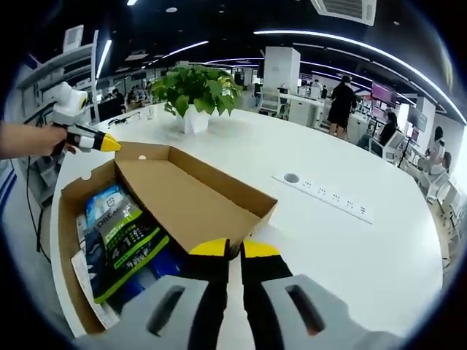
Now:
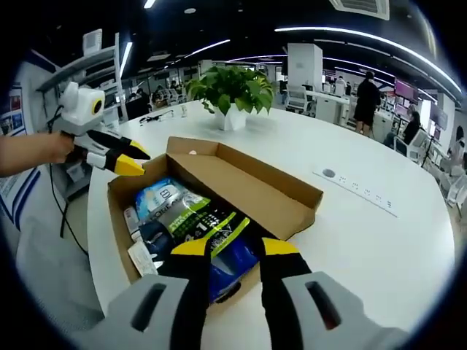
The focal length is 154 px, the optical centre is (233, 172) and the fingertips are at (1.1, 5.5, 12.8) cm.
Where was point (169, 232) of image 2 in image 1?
[104, 244]
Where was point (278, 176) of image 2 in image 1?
[227, 182]
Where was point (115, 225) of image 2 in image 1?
[61, 234]
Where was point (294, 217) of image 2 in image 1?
[239, 228]
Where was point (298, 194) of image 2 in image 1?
[247, 202]
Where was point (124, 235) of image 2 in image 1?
[72, 244]
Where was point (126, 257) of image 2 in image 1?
[69, 267]
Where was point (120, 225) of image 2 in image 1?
[68, 234]
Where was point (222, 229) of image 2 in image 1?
[143, 246]
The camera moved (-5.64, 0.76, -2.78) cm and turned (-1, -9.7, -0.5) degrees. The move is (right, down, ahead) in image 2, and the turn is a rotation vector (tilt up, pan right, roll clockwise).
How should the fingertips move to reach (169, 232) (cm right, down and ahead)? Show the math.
In image 1: (104, 244)
Lens distortion: too large to triangulate
Estimated depth ~ 18.2 cm
Right of the camera ~ -8.6 cm
Down from the camera ~ 8.1 cm
Offset = (right, down, depth) - fingertips = (-8.6, 8.1, 18.2) - (1.1, 5.5, 12.8) = (-9.7, 2.6, 5.4) cm
Between the fingers? no
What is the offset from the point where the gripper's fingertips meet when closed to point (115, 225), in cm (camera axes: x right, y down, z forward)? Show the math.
In image 1: (61, 234)
Lens distortion: too large to triangulate
Estimated depth ~ 16.7 cm
Right of the camera ~ -17.4 cm
Down from the camera ~ 7.9 cm
Offset = (right, down, depth) - fingertips = (-17.4, 7.9, 16.7) - (1.1, 5.5, 12.8) = (-18.5, 2.4, 3.9) cm
Between the fingers? no
